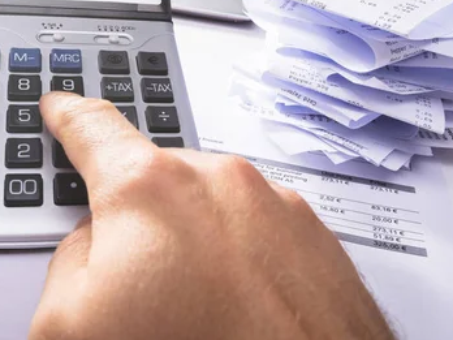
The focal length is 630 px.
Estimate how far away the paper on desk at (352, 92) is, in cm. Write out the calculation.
Opposite edges: (262, 57), (444, 119)
Physical size ≈ 14.1 cm
Size in pixels = √((444 - 262)² + (119 - 57)²) = 192 px
Distance from the camera = focal length · physical size / size in pixels = 630 · 14.1 / 192 = 46.3 cm
